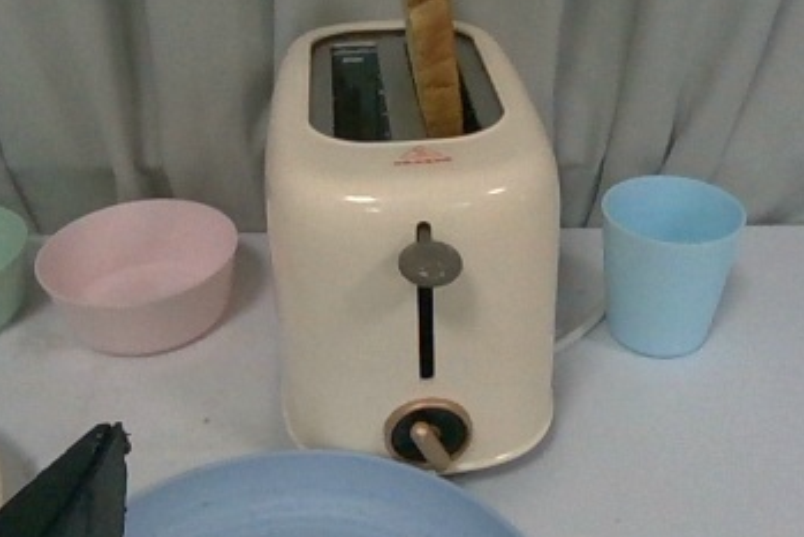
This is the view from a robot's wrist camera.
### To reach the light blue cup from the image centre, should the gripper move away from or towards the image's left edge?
away from

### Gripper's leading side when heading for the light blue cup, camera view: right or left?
right

